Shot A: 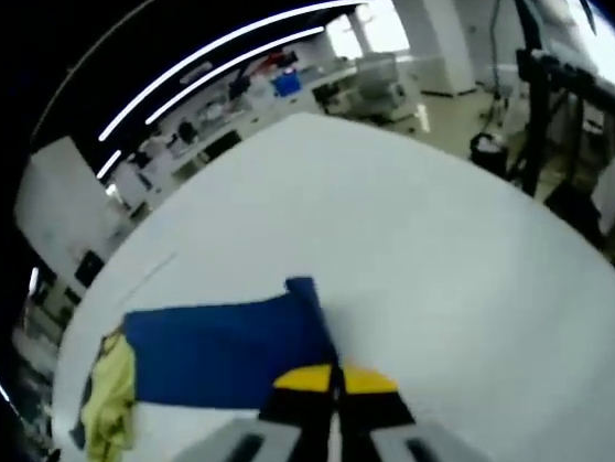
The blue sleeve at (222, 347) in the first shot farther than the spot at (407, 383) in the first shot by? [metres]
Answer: 0.076 m more distance.
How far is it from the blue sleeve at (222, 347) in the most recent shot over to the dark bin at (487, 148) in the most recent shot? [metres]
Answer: Roughly 1.475 m.
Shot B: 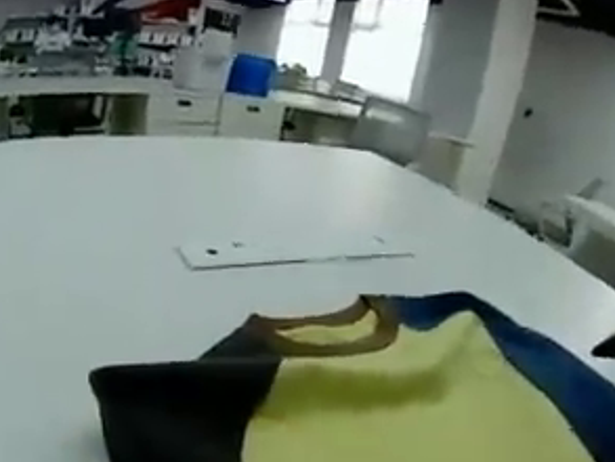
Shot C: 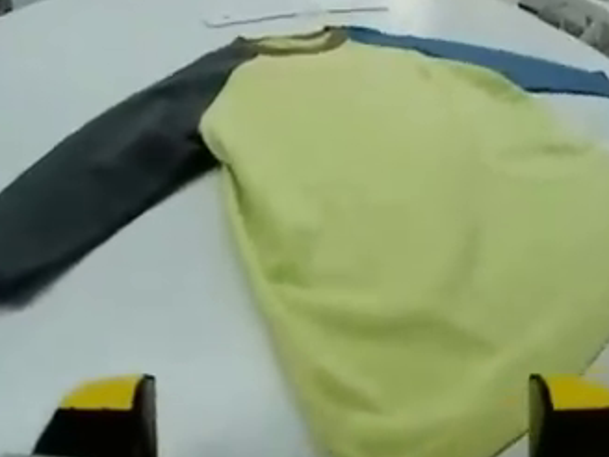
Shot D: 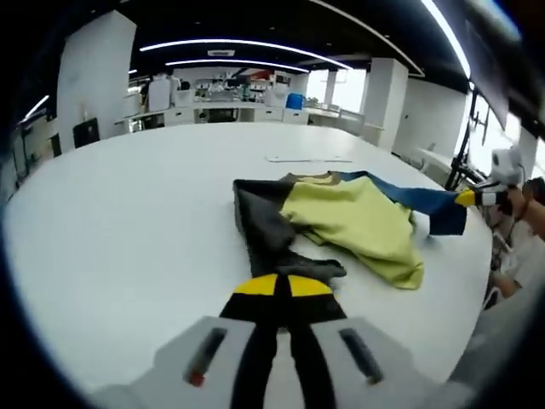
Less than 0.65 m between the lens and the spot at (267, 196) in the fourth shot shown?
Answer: Yes
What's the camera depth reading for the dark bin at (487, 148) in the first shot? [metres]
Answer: It's 0.970 m away.
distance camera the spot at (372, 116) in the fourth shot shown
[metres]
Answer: The camera is 3.814 m from the spot at (372, 116) in the fourth shot shown.
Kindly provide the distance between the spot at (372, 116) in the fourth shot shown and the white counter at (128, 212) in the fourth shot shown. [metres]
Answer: I get 4.952 m.
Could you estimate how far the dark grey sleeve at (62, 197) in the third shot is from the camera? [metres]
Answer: Roughly 0.235 m.
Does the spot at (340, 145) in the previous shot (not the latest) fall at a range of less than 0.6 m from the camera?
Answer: Yes
